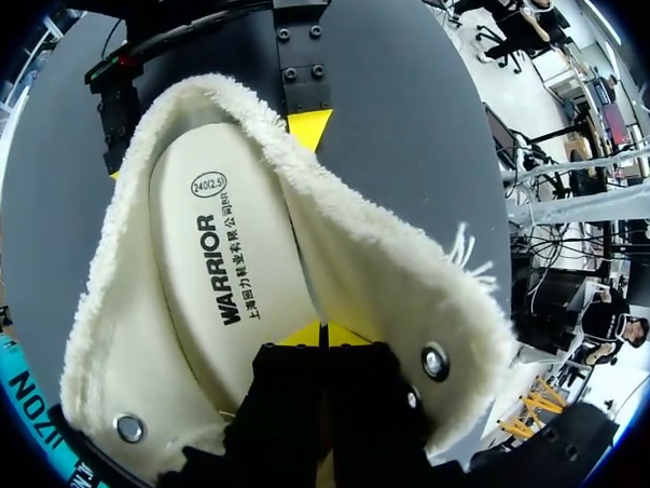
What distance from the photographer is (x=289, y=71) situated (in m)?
0.075

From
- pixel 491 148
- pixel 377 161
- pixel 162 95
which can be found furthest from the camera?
pixel 491 148

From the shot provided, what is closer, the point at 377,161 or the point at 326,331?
the point at 326,331

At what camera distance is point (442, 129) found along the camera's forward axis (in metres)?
0.138

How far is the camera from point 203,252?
0.292ft

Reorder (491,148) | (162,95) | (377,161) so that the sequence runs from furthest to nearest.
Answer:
1. (491,148)
2. (377,161)
3. (162,95)

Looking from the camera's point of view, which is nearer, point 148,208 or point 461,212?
point 148,208

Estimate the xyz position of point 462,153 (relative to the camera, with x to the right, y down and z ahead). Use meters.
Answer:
(0.106, -0.069, 0.142)

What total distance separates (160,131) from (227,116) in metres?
0.031

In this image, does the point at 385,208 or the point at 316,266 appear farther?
the point at 385,208

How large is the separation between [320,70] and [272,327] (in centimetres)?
11.7

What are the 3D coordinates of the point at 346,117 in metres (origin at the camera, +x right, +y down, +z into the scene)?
(0.013, -0.078, 0.125)

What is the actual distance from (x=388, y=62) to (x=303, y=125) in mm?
115

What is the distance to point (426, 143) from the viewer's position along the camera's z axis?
135 mm

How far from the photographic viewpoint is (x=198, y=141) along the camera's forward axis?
0.085 m

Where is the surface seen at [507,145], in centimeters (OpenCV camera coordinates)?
(77.6, -41.7, 67.0)

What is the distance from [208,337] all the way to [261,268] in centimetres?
4.1

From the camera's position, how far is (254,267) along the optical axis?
0.094 meters

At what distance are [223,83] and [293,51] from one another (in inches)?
1.32

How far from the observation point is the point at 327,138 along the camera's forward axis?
0.403 feet

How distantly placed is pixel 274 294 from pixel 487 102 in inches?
74.66

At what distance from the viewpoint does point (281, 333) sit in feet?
0.326

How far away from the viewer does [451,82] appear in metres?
0.142
